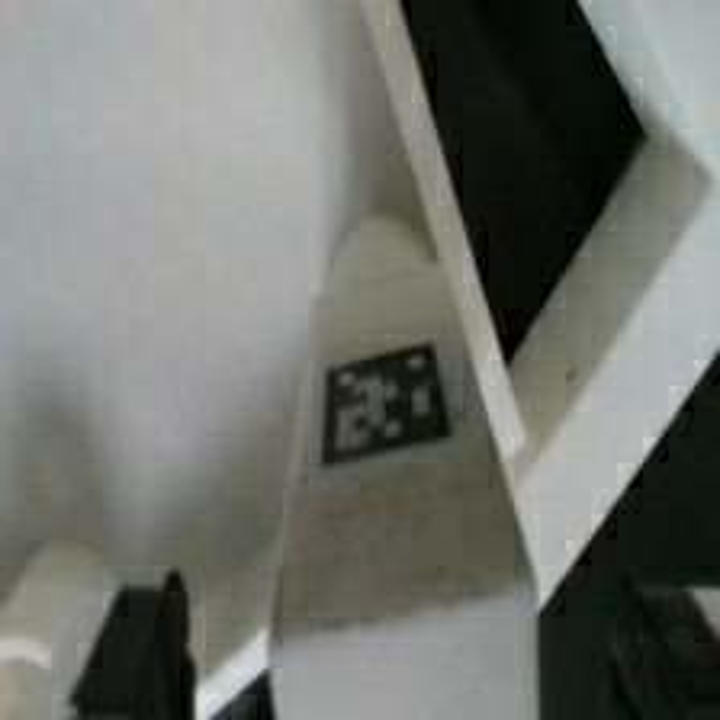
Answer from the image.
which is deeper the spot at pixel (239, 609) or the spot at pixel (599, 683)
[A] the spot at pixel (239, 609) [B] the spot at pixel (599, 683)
B
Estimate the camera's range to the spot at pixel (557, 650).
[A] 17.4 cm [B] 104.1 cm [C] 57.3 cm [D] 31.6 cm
A
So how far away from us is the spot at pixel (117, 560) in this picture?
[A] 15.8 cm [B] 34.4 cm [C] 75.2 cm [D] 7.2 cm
A
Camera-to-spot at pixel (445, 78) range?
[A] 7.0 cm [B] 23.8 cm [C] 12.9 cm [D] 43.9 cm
C
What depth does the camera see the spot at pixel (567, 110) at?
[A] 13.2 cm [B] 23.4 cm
A
